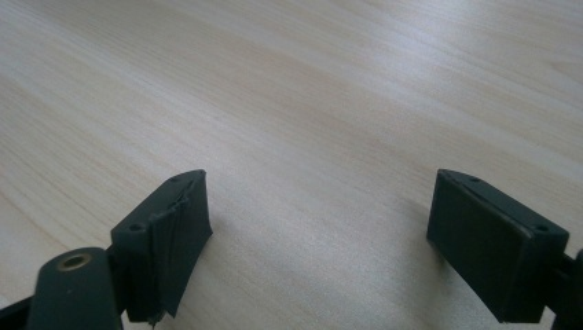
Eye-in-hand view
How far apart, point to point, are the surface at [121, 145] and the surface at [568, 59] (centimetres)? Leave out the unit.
22.0
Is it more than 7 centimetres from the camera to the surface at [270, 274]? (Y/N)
Y.
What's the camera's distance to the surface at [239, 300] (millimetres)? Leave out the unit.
101
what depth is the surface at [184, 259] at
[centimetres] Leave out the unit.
7.4
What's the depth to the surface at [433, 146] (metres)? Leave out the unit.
0.129
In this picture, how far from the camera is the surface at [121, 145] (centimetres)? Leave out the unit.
12.9
